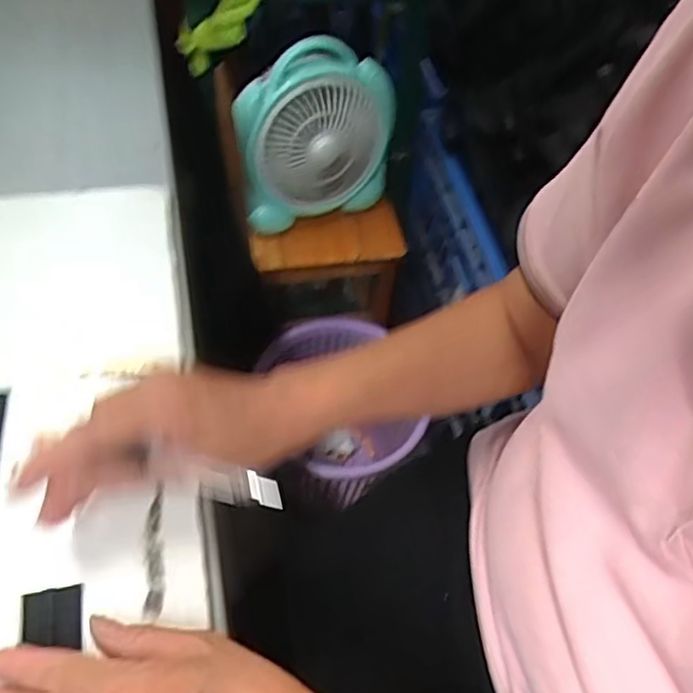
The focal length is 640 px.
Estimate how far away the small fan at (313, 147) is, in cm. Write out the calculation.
Edges: (313, 36), (313, 216)
Actual size ≈ 25.0 cm
Size in the image = 216 - 36 = 180 px
Distance = focal length · actual size / size in the image = 640 · 25.0 / 180 = 88.9 cm
